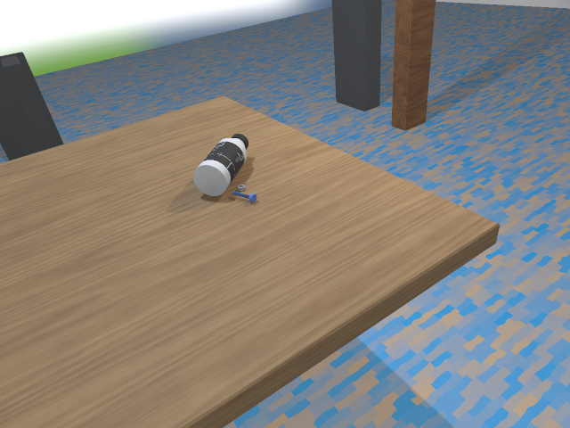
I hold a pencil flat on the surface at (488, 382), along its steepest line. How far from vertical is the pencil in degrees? 90 deg
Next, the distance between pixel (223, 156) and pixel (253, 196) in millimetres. 77mm
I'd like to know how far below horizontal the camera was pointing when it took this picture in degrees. 34 deg
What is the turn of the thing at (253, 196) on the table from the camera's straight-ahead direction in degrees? 52 deg
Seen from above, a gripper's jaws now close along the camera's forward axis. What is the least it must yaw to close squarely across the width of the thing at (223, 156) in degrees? 76 deg
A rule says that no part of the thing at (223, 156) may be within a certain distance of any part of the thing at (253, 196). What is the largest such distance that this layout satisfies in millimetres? 9mm
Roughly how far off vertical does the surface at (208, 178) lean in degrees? 0 deg
